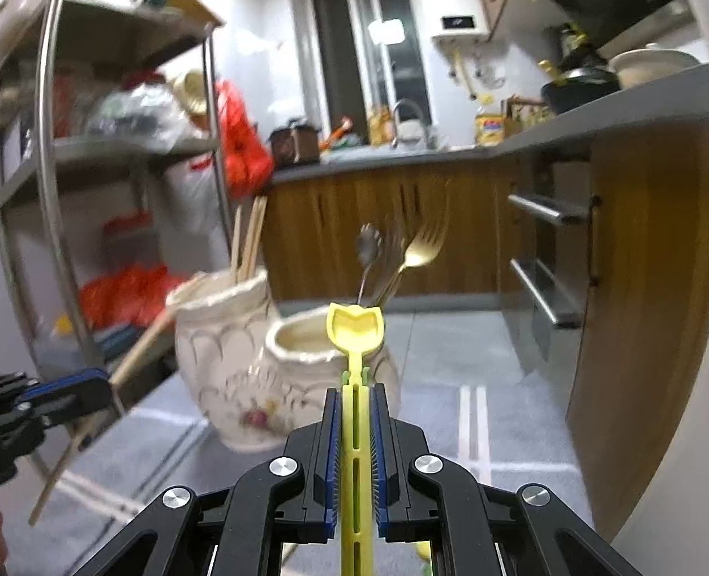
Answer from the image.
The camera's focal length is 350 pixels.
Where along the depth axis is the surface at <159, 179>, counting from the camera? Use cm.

104.7

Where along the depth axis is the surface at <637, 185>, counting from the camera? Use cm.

30.8

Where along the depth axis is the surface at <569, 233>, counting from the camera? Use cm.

58.9

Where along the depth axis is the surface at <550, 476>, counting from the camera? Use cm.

17.9

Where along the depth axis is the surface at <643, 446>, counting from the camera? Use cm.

28.1

